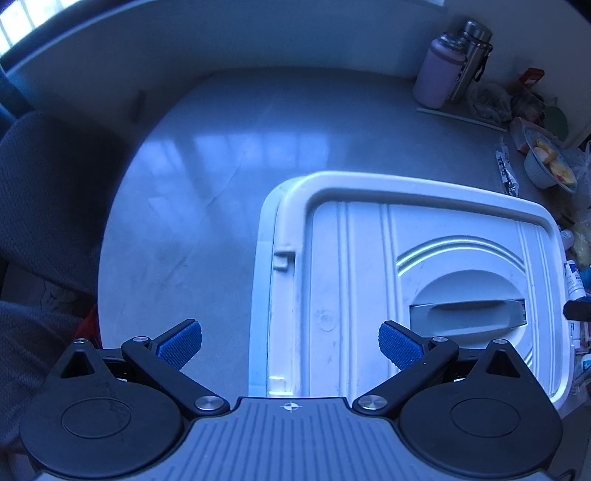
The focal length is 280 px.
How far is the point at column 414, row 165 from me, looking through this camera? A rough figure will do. 45 cm.
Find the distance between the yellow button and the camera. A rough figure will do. Yellow button not visible.
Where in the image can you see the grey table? column 207, row 177
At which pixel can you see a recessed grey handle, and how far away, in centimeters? column 467, row 313, 18 cm
